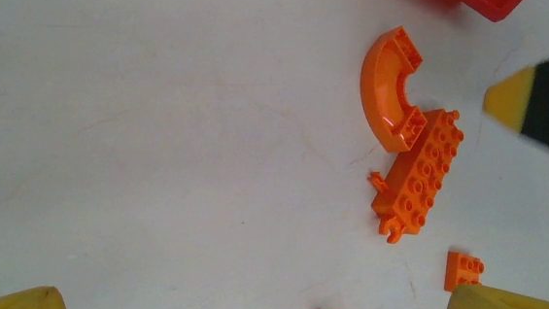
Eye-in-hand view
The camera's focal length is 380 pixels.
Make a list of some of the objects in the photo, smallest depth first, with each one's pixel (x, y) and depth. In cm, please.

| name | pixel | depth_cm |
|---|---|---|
| orange toy brick | [402, 203] | 25.1 |
| orange curved toy block | [395, 123] | 26.7 |
| orange toy brick | [462, 268] | 30.1 |

